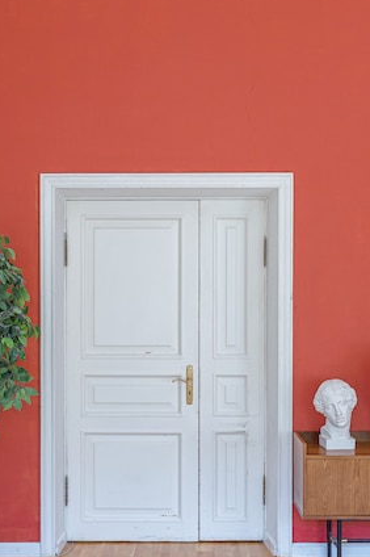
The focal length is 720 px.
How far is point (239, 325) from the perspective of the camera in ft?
14.8

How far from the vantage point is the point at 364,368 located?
4.23m

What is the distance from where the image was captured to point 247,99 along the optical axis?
14.0 feet

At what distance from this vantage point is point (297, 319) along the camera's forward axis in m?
4.23

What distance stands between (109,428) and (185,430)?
479mm

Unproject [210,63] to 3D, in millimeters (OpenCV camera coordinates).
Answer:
(150, -1257, 4269)

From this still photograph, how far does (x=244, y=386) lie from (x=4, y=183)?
192 cm

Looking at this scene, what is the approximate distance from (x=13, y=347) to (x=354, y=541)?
86.2 inches

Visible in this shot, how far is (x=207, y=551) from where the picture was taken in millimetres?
4285

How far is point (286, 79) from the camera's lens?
14.0 ft

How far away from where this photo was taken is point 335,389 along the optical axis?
3.85m

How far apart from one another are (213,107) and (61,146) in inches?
36.4

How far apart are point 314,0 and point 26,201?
205cm

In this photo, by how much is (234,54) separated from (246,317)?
1.58m

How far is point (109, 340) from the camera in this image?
4.50 metres

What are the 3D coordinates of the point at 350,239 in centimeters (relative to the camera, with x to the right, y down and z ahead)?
(98, -23, 425)

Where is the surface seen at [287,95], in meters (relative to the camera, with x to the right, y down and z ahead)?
(0.60, -1.07, 4.26)

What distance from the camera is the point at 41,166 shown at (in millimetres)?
4262
